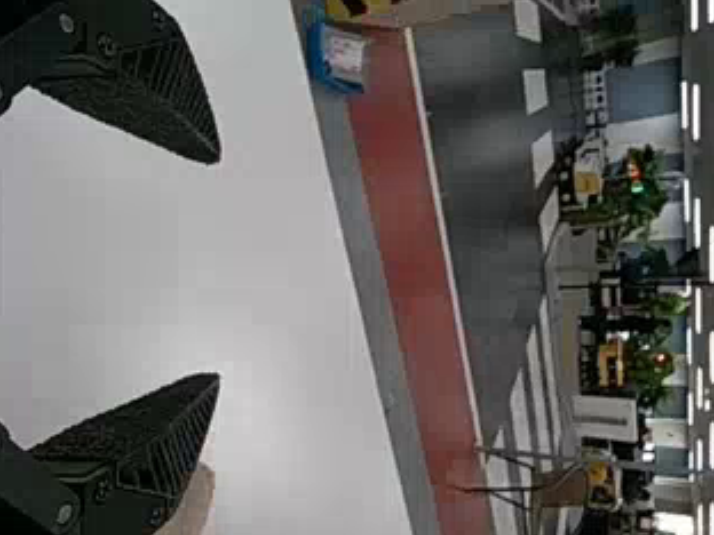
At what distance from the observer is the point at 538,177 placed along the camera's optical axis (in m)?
6.496

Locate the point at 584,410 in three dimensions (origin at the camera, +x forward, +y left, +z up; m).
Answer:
(6.854, -3.296, -2.072)

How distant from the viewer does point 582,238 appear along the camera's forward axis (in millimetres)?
8720

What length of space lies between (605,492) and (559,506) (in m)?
5.456

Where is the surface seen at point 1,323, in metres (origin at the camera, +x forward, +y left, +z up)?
(0.276, 0.184, -0.029)

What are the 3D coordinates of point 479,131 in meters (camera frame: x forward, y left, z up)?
(4.101, -1.038, 1.152)

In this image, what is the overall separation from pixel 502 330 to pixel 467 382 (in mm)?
1065

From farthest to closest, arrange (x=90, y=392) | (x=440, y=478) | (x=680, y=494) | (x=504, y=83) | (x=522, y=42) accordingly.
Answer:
(x=680, y=494)
(x=522, y=42)
(x=504, y=83)
(x=440, y=478)
(x=90, y=392)

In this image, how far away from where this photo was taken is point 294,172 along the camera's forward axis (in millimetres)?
489

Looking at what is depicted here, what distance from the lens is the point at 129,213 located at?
1.121 feet

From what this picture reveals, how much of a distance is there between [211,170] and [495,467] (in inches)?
159.49

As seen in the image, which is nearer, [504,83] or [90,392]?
[90,392]

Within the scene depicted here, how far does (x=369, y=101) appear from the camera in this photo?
2.405 metres

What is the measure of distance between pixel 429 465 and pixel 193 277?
8.970ft

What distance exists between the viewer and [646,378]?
8805mm

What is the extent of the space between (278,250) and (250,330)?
0.260ft

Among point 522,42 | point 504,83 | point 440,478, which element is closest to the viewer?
point 440,478

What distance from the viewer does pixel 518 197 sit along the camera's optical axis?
5.274 m

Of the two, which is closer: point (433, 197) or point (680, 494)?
point (433, 197)

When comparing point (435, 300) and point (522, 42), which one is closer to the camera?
point (435, 300)

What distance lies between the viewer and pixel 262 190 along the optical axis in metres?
0.452

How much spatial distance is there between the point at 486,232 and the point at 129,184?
3.920 m

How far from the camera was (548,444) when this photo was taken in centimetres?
568.8
